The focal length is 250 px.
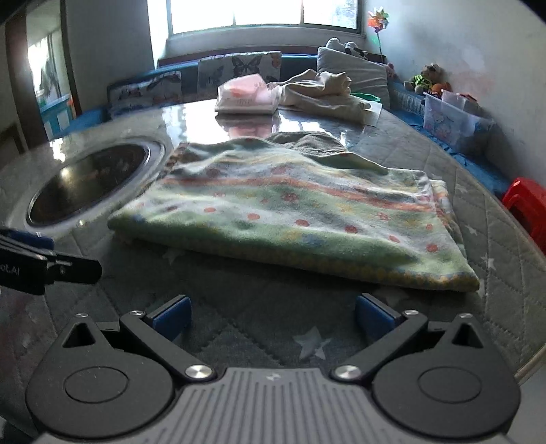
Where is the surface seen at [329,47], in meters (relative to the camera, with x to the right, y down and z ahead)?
(0.462, -1.539, 1.623)

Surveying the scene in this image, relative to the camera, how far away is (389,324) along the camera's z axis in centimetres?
9.3

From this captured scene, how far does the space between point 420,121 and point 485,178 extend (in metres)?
0.720

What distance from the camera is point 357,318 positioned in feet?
0.471

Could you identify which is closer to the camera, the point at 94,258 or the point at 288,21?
the point at 94,258

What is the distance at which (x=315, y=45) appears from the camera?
207.4 cm

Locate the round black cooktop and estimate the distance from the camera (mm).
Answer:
(89, 184), 302 mm

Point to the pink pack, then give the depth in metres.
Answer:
[246, 93], 0.434 metres

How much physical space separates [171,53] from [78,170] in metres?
2.411

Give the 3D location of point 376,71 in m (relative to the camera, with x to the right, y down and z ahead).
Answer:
(0.833, -1.315, 1.593)

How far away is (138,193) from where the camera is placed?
0.260 m

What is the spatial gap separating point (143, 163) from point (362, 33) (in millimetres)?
3001

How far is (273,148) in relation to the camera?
0.271 meters

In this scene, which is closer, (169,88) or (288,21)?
(169,88)

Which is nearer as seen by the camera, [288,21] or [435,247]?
[435,247]

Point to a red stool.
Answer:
(527,208)

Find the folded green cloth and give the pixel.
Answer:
(290, 218)

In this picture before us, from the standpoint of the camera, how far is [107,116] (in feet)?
4.847

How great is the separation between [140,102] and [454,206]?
6.481ft

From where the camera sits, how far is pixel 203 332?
0.147 m

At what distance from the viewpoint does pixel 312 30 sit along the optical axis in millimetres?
1985
